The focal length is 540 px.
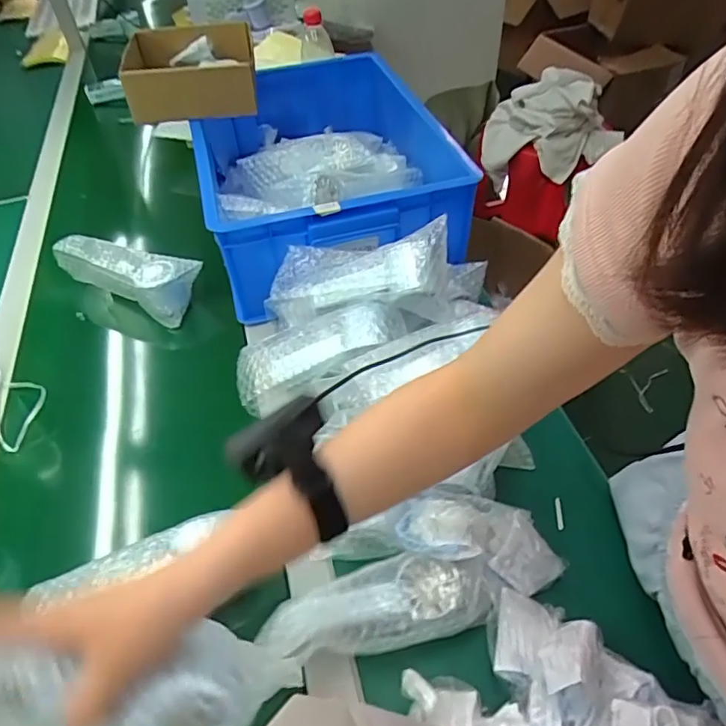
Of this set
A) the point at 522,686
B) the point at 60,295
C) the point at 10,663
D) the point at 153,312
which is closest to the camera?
the point at 10,663

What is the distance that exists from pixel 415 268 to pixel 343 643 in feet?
1.165

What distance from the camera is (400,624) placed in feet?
1.388

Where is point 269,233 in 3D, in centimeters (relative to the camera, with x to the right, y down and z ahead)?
(-11.1, -15.5, 64.6)

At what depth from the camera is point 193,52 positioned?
2.797 ft

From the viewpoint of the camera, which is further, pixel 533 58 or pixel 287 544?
pixel 533 58

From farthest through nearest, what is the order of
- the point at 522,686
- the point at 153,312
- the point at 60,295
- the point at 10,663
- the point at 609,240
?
1. the point at 60,295
2. the point at 153,312
3. the point at 522,686
4. the point at 10,663
5. the point at 609,240

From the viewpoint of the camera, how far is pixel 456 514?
0.446 metres

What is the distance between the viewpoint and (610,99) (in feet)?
6.847

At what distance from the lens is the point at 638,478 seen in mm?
486

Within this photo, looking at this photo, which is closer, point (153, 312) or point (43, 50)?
point (153, 312)

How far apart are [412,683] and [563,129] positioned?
1.344 m

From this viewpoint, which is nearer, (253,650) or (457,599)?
(253,650)

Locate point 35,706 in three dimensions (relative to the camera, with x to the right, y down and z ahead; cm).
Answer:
(-17.5, 18.3, 29.4)

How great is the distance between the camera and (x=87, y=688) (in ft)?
0.968

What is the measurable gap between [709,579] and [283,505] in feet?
0.830

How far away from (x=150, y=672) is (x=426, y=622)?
20.8 centimetres

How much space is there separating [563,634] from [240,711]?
25.4 cm

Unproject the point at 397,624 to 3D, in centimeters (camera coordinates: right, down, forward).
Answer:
(2.7, 20.2, 42.3)

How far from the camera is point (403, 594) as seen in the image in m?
0.442

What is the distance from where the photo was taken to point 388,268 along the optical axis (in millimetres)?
583

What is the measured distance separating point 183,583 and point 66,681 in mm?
76

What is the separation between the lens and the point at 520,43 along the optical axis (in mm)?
2438
